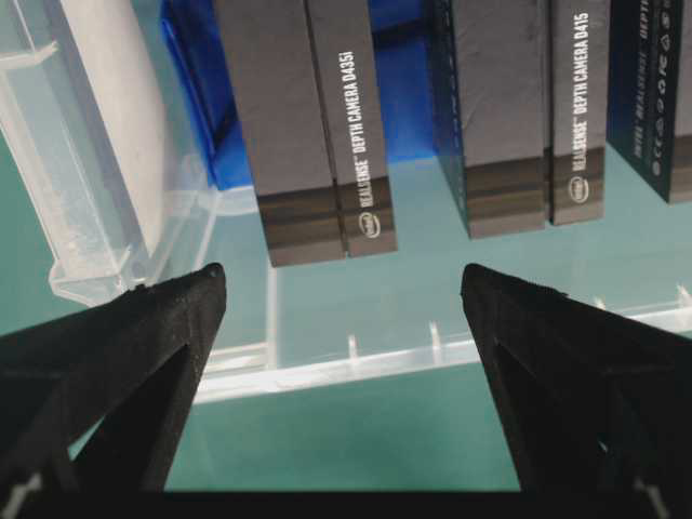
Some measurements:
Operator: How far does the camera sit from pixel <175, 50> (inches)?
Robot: 12.0
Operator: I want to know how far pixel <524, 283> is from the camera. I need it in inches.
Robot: 5.6
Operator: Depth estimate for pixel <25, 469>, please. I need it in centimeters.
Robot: 8.7
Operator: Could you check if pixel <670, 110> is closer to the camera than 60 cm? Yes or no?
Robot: yes
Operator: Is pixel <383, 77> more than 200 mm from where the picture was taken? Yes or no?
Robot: yes
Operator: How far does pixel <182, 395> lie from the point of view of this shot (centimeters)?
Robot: 14.0
